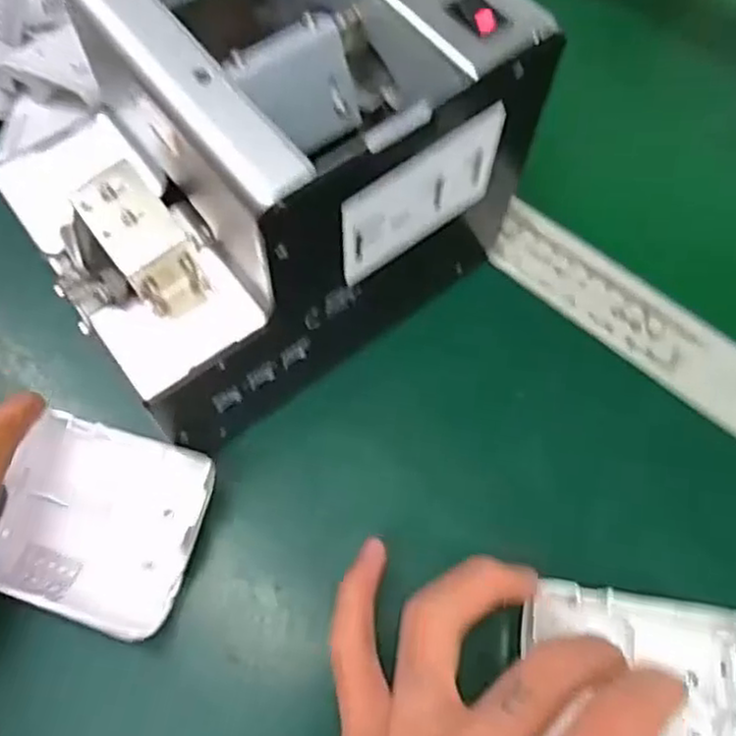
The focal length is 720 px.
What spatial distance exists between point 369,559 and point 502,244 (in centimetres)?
18.2

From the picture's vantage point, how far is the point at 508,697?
9.00 inches

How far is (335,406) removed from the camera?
35.3cm

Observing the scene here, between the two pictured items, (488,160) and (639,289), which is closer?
(488,160)

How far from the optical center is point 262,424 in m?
0.338

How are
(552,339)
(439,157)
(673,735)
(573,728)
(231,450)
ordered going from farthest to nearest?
(552,339)
(231,450)
(673,735)
(439,157)
(573,728)

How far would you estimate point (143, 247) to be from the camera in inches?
9.61

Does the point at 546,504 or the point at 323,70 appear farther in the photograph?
the point at 546,504

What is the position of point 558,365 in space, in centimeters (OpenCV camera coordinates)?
(9.5, -0.2, 36.4)

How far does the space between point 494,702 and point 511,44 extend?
207 millimetres

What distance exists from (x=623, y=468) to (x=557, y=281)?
97 mm

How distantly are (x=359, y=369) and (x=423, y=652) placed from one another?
0.498 feet

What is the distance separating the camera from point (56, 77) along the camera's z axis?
1.174 feet

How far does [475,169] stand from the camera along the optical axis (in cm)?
27.0

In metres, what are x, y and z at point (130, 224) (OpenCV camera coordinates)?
(-0.084, -0.051, 0.247)

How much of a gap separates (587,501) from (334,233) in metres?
0.198

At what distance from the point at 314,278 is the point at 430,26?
0.094m

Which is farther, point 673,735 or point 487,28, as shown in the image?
point 673,735

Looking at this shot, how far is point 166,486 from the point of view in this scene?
0.298m

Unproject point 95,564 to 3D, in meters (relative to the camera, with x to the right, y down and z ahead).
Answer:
(-0.110, 0.079, 0.293)

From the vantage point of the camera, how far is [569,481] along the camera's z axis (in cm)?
35.9

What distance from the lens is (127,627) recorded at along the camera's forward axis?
27.3 cm

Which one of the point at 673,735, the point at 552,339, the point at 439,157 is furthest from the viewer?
the point at 552,339
